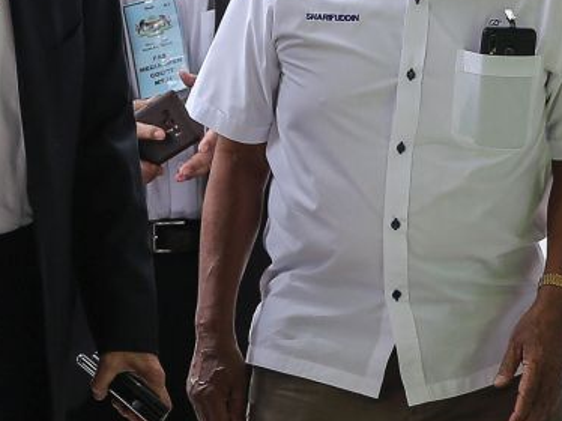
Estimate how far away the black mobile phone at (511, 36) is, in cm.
805.5
